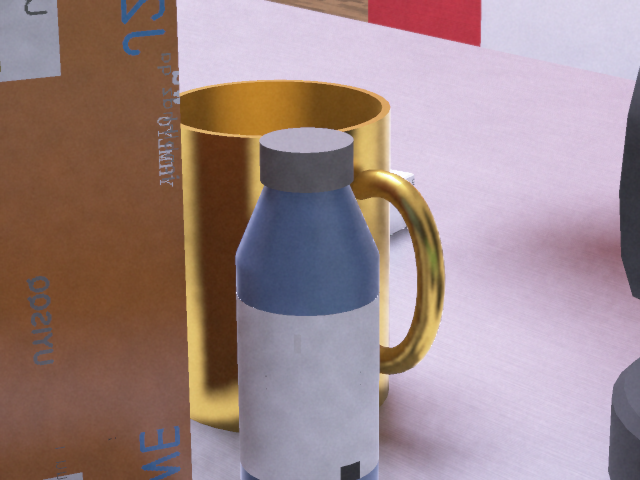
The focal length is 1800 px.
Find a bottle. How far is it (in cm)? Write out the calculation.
Pixel: (308, 317)
Edges: (236, 304), (379, 304)
Size in the image = 379 - 236 = 143 px
Actual size: about 4.6 cm
Depth = focal length * actual size / size in the image = 1800 * 4.6 / 143 = 57.9 cm
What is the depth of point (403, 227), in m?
0.89
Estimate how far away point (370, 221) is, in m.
0.65
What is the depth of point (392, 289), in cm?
80.6
